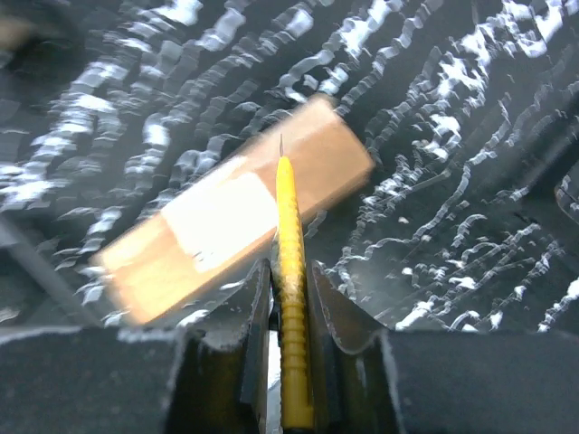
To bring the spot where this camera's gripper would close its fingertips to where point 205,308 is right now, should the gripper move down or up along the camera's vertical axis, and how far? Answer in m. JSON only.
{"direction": "down", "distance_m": 0.069}

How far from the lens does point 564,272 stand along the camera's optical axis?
1.054 ft

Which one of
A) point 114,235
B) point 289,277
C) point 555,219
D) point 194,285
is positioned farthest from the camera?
point 114,235

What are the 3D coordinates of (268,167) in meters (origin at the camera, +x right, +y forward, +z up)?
(-0.019, 0.276, 0.041)

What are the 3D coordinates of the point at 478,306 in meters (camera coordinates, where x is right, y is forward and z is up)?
(0.172, 0.327, -0.080)

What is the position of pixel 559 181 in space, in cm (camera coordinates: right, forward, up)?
(24.6, 32.3, 3.6)

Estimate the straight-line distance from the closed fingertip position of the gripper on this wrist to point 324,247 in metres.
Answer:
0.198

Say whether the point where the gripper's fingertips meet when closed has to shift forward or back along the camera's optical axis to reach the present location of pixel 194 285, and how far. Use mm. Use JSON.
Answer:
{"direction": "forward", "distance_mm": 130}

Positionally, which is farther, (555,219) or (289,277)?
(555,219)

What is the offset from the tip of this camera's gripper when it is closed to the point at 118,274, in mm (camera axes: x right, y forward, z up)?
(-139, 135, -24)

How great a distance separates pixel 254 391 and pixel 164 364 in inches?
1.52

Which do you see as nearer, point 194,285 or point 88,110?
point 194,285

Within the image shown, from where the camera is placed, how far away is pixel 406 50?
345 mm

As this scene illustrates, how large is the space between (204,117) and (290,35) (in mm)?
121

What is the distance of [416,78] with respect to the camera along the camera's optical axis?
1.126 feet

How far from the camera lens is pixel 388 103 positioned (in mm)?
345

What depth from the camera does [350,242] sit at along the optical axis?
0.342 meters

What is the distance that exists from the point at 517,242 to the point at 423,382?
1.166ft

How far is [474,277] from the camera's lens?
0.329 metres

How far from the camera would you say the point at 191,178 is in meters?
0.361

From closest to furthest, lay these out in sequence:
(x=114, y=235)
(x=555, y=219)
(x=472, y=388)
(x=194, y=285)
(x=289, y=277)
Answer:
(x=472, y=388) → (x=289, y=277) → (x=194, y=285) → (x=555, y=219) → (x=114, y=235)

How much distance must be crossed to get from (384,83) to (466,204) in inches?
5.55

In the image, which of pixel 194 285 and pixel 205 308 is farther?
pixel 205 308

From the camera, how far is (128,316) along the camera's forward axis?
361 mm

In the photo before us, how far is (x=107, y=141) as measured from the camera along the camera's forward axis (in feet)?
1.220

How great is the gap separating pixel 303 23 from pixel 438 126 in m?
0.170

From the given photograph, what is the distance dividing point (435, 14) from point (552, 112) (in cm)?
14.6
